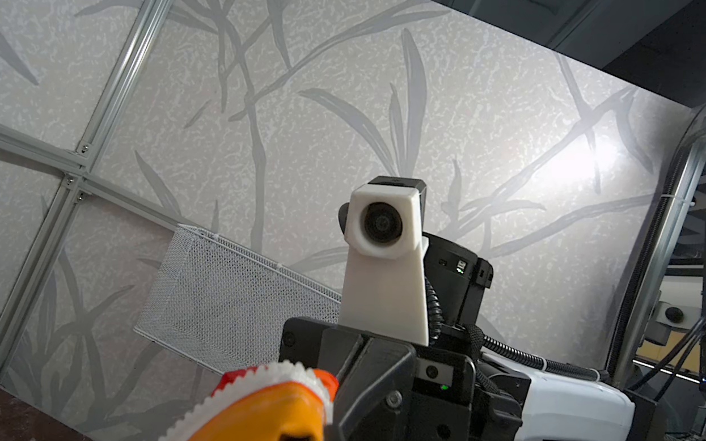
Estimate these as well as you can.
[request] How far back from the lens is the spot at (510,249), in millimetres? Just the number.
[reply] 736
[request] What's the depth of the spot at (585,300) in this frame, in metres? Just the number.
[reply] 0.733
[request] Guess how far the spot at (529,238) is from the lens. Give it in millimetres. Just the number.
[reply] 740
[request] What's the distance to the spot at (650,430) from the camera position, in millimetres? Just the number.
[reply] 406
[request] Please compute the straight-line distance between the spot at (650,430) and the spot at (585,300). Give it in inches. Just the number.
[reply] 14.0
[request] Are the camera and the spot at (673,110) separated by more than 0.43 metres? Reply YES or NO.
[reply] YES
